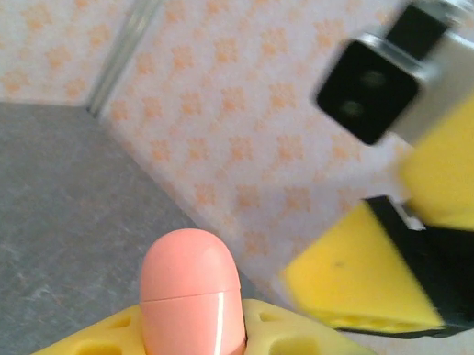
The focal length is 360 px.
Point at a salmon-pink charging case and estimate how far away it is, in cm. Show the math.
Position in the image: (190, 284)
Endpoints: (142, 323), (242, 314)
Size in the image = √((242 - 142)² + (323 - 314)²) = 100 px
Actual size ≈ 1.9 cm
Distance from the camera = focal length · actual size / size in the image = 360 · 1.9 / 100 = 6.8 cm
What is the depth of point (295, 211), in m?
0.662
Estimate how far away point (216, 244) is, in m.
0.074
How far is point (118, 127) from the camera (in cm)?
83.4
